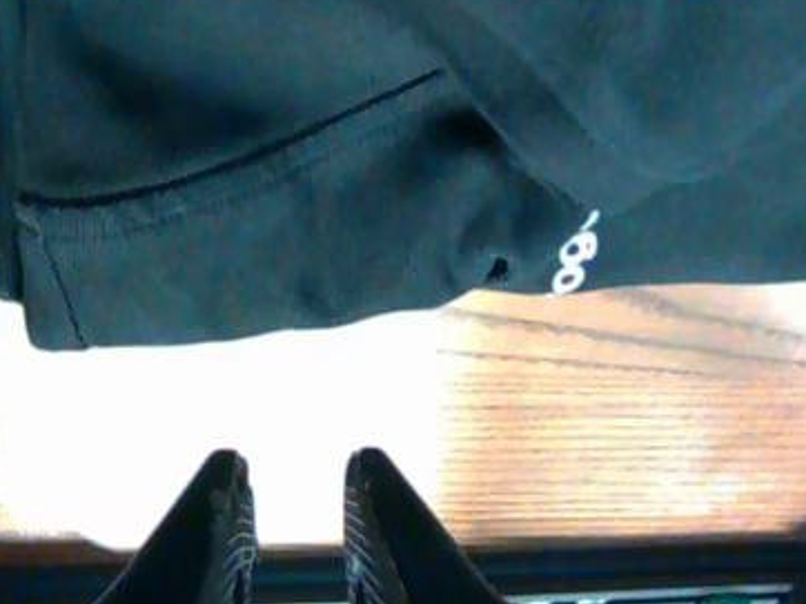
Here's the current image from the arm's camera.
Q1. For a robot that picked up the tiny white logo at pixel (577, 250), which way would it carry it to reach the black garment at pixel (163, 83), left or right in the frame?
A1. Left

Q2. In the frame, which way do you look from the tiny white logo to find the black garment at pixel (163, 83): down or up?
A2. Up

